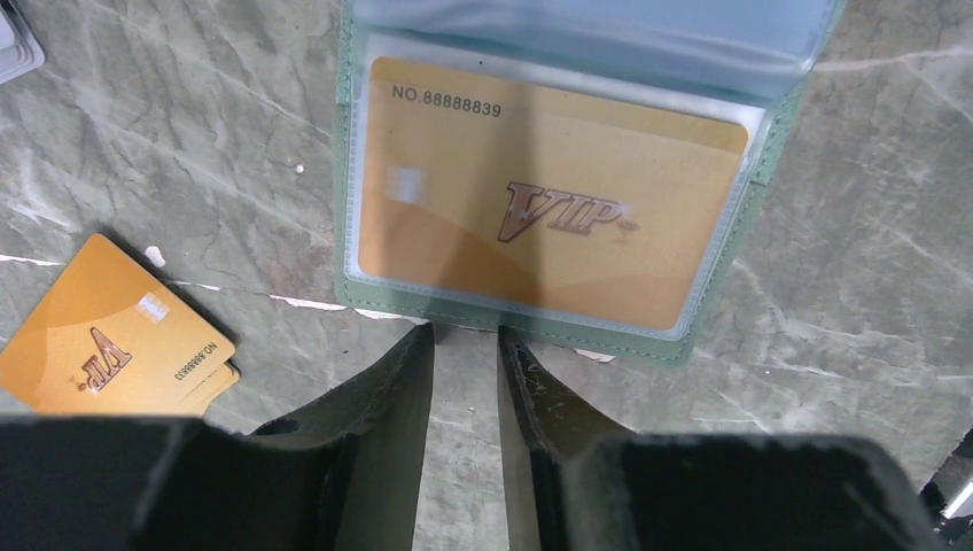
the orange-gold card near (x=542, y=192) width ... 5 cm.
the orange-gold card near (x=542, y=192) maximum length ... 9 cm.
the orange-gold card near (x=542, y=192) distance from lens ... 12 cm.
